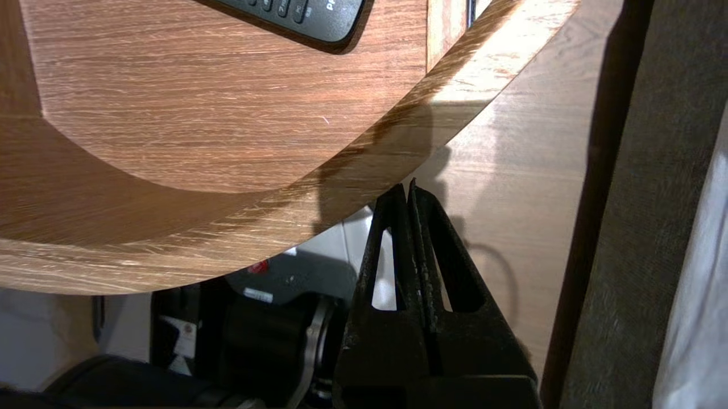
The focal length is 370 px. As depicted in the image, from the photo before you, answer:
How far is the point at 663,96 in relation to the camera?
0.405m

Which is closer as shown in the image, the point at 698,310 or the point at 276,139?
the point at 276,139

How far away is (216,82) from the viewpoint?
22.0cm

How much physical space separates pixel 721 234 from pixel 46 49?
20.22 inches

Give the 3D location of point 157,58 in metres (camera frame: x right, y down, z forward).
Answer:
(-0.128, -0.091, 0.226)

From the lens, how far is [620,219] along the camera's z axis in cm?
46.7

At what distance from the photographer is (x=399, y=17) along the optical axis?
0.192 m

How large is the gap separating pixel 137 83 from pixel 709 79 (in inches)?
18.71

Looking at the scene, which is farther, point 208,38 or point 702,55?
point 702,55

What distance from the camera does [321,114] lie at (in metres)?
0.211

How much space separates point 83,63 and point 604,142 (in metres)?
0.685

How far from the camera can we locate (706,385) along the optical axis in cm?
29.6

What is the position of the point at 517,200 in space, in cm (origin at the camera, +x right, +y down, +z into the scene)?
(27.2, -0.8, 64.4)

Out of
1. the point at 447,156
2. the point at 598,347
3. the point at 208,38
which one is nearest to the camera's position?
the point at 208,38

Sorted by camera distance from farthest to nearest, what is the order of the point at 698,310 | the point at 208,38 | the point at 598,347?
the point at 598,347
the point at 698,310
the point at 208,38

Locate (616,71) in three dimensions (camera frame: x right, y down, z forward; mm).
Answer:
(406, -215, 581)

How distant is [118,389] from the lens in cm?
31.1

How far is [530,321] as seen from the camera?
0.670 metres

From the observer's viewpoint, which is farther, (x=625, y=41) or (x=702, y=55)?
(x=625, y=41)

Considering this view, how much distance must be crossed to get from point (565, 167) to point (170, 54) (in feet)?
1.995

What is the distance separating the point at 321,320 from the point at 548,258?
0.414 m

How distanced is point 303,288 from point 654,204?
1.389 feet

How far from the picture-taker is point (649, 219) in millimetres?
399
